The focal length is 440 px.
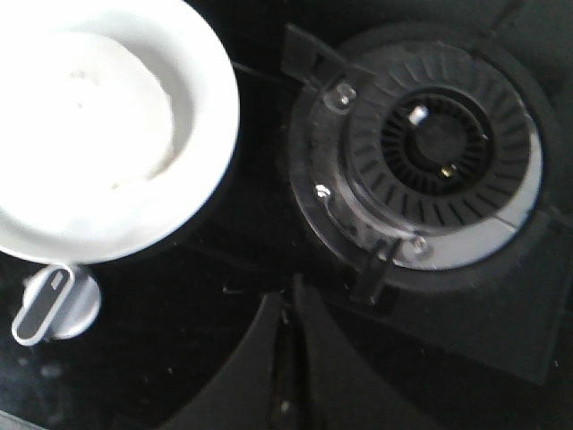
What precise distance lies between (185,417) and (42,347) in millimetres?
238

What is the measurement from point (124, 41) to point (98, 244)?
13.1cm

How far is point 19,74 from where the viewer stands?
0.259m

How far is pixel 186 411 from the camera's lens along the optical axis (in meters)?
0.066

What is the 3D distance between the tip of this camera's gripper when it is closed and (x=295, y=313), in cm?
1.9

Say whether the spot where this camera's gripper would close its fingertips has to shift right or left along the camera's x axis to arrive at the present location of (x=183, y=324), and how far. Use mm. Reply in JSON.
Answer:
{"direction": "left", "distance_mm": 64}

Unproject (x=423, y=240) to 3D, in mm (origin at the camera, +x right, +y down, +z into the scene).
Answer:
(87, 22, 275)

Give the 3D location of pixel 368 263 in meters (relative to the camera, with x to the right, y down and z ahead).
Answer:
(0.052, 0.036, 0.271)

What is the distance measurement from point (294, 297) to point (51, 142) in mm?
212

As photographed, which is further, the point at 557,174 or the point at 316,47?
the point at 557,174

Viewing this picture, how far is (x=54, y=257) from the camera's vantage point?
0.811 ft

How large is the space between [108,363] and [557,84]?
347 millimetres

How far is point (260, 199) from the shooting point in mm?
284

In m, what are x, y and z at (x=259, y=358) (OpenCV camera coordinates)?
(-0.004, 0.028, 0.080)

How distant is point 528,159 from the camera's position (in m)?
0.266

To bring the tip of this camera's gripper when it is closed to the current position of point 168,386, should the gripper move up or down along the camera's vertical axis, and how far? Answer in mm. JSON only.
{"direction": "down", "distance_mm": 74}

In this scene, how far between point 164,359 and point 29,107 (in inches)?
6.58

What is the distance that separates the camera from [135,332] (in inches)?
10.38

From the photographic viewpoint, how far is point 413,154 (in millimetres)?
265

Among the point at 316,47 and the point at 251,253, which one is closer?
the point at 316,47

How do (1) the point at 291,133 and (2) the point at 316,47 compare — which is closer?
(2) the point at 316,47

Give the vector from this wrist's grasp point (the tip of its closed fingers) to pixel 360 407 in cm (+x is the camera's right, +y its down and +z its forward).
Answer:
(0.8, -0.2, -5.1)

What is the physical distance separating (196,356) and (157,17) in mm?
211

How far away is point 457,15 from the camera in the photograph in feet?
1.033

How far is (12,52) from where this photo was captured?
0.899 ft
